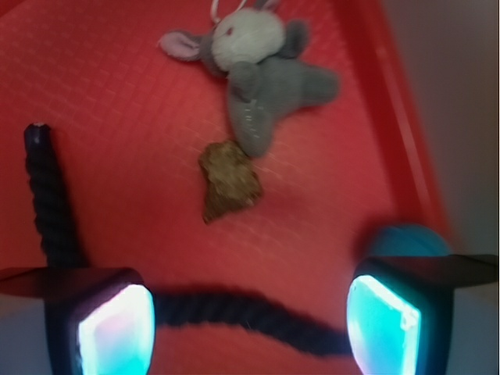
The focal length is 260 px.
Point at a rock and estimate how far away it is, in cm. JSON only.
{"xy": [228, 181], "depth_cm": 12.3}
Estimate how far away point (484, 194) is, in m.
0.158
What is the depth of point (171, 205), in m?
0.146
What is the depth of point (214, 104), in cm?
14.4
